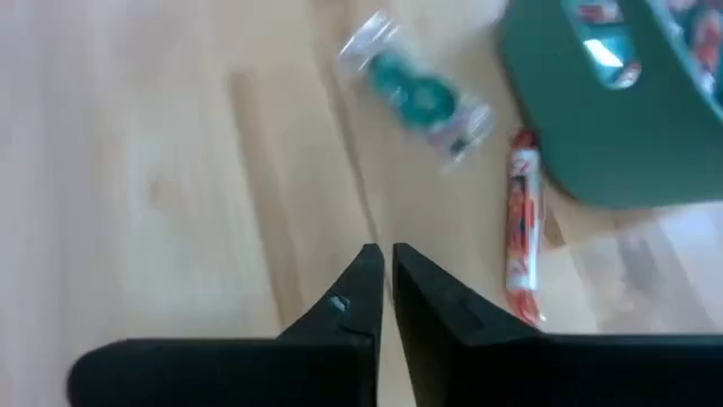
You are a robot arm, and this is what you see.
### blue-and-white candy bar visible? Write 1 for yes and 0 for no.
0

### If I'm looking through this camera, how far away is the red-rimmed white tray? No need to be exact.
Not in the image.

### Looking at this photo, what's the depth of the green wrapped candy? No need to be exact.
163 mm.

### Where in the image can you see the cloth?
Cloth not found.

